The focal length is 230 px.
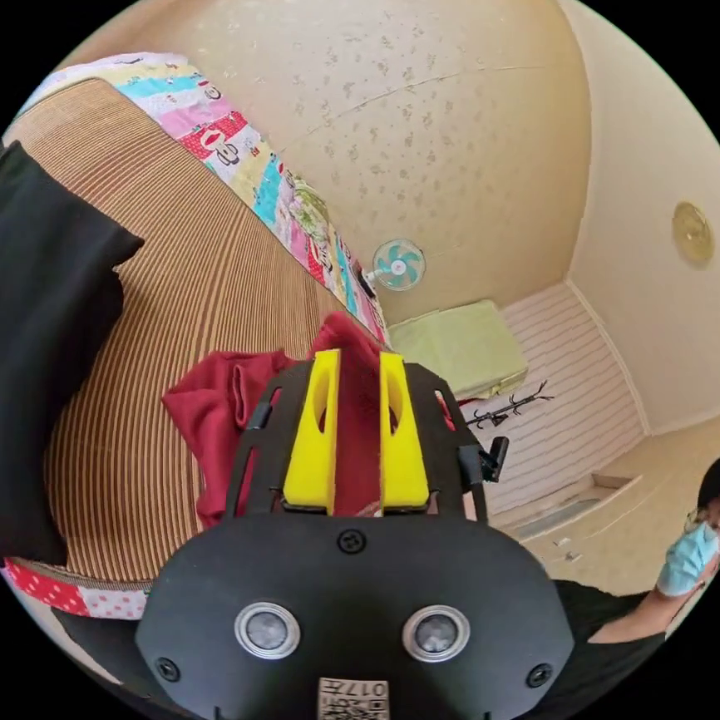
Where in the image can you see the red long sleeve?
(209, 417)

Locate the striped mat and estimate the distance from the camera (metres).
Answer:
(209,284), 0.469 metres

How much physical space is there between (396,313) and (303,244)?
6.146 feet

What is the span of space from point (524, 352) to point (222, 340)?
3.42 metres

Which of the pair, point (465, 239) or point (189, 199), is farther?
point (465, 239)

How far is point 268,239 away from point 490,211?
2.16 m

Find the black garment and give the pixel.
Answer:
(27,327)

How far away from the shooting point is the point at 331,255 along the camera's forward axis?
146.4 centimetres

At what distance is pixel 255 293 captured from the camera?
628 mm

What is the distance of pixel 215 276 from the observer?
49.7 cm

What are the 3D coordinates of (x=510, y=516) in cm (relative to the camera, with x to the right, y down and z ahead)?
(186.9, 195.8, 215.6)

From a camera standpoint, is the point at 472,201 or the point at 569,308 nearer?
the point at 472,201

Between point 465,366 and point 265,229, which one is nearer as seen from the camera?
point 265,229

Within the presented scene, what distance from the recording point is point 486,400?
2760 millimetres

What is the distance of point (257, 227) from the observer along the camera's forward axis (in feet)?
2.46

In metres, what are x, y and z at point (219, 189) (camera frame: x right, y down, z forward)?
(-0.486, -0.585, 0.590)

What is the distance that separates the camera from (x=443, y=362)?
107.53 inches

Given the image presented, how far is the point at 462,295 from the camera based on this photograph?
9.075 feet

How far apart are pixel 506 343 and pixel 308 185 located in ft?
9.00

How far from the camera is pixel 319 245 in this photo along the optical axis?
132.3 cm
